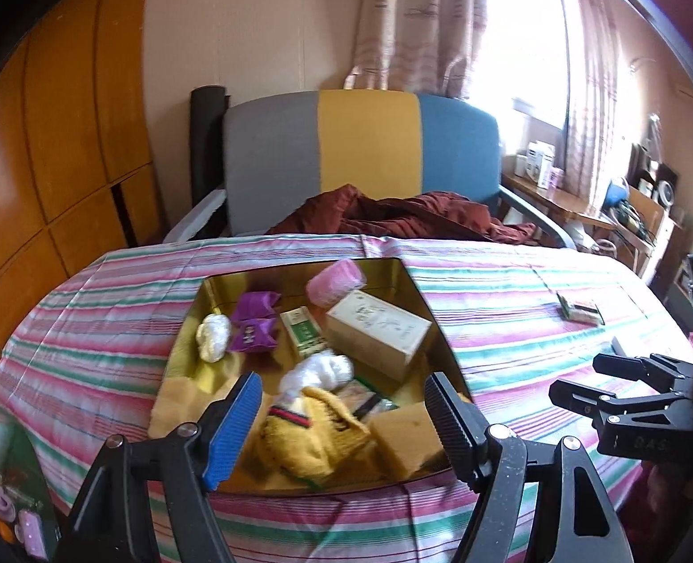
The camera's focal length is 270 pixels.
Please give distance of the surface at (198, 248) from the surface at (319, 161). Answer in metres. Answer in a sentence.

The straight-line distance between the surface at (198, 248) and the surface at (319, 161) is 0.59 meters.

Ranking the surface at (260, 444) and the surface at (346, 402) by distance from the camera, which comes out farther? Answer in a sentence.

Of the surface at (260, 444) and the surface at (346, 402), the one farther from the camera is the surface at (346, 402).

Quick one: the surface at (544, 191) or the surface at (198, 248), which is farther out from the camera? Answer in a sentence.

For the surface at (198, 248) versus the surface at (544, 191), the deeper object is the surface at (544, 191).

need distance the surface at (154, 343) to the surface at (544, 191)
Answer in metres. Answer in a sentence.

distance from the surface at (154, 343) to the surface at (544, 191) is roughly 1.54 meters

